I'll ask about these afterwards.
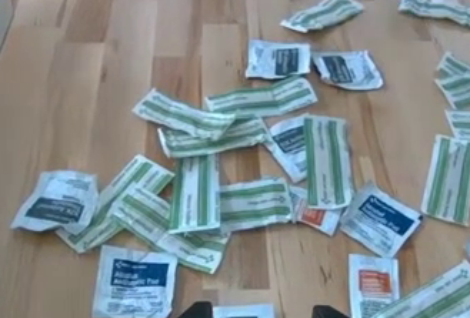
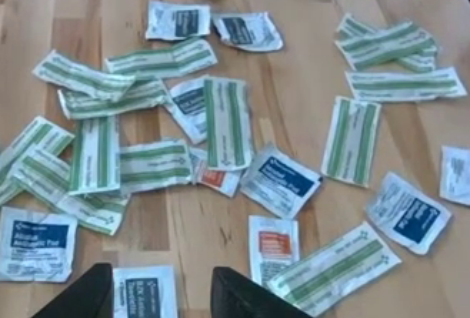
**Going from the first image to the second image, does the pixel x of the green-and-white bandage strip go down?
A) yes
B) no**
A

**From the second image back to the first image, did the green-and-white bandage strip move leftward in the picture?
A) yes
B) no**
B

